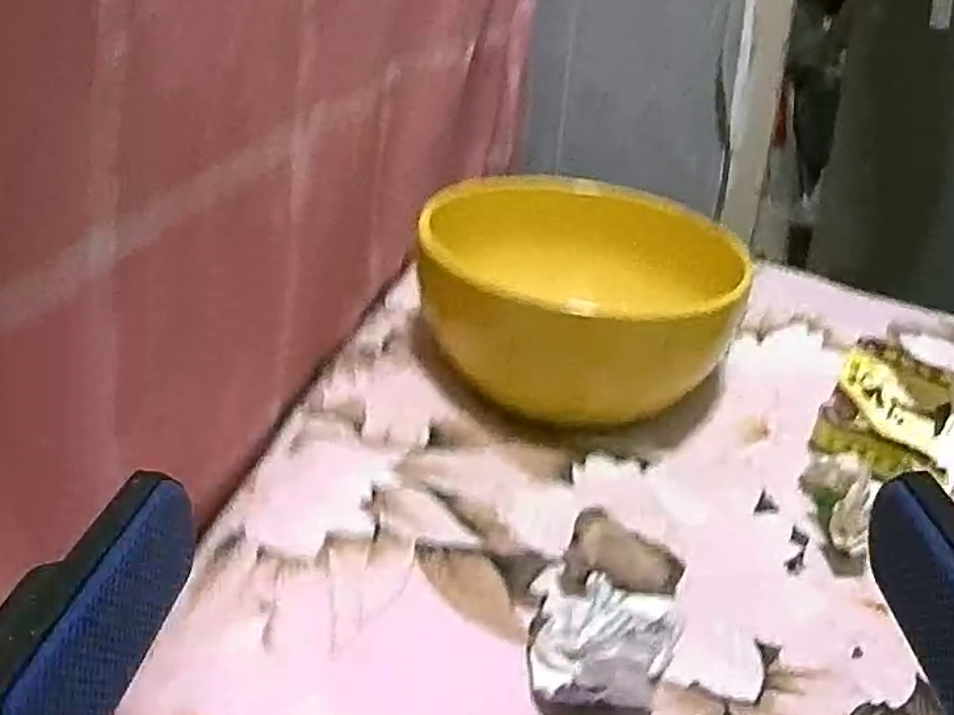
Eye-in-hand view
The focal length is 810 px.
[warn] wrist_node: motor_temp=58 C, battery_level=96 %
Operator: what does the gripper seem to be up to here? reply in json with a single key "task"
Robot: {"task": "picking up or placing items around the bowl on the table"}
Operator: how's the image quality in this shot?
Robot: a bit soft and smeary
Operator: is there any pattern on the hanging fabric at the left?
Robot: yes, it has pale stripes that cross each other.
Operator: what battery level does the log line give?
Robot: 96 %
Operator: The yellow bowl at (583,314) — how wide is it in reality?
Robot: around 118 mm
